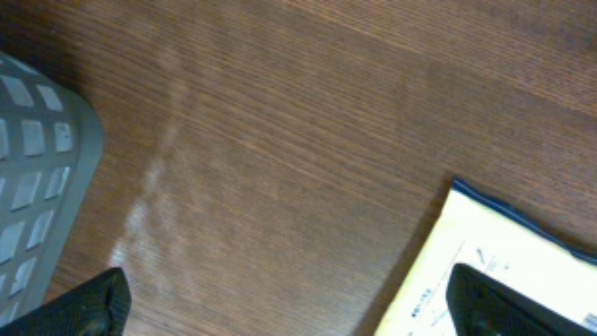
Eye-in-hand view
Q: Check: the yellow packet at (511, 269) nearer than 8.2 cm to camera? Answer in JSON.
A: {"estimate": false}
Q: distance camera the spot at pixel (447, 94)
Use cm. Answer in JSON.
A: {"estimate_cm": 21.9}
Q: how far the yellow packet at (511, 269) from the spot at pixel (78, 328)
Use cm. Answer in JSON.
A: {"estimate_cm": 22.4}
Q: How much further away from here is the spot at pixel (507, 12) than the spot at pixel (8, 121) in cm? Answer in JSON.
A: {"estimate_cm": 5.5}
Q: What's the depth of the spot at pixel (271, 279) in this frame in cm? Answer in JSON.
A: {"estimate_cm": 24.5}
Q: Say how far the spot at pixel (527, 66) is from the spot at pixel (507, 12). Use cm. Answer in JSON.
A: {"estimate_cm": 3.7}
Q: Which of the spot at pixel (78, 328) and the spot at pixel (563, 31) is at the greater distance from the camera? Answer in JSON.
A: {"estimate": "spot at pixel (563, 31)"}
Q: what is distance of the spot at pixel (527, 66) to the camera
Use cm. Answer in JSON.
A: {"estimate_cm": 21.2}
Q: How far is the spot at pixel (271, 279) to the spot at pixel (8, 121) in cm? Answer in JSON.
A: {"estimate_cm": 18.6}
